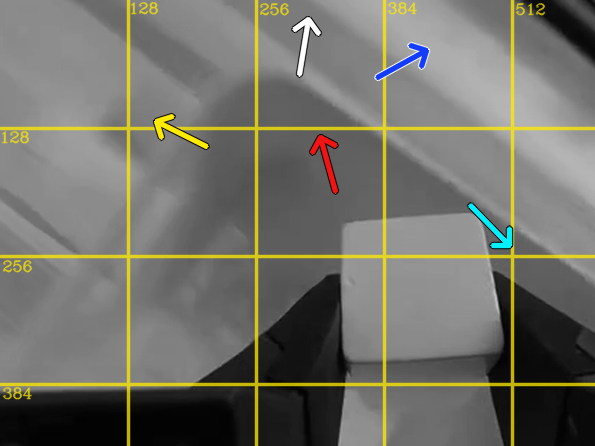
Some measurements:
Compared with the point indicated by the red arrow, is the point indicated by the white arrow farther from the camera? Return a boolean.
True
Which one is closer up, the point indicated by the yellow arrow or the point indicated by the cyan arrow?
The point indicated by the cyan arrow.
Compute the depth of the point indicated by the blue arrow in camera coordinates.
8.9 inches.
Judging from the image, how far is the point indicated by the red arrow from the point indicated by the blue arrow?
3.3 inches.
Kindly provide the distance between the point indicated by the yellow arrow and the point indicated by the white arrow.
3.6 inches.
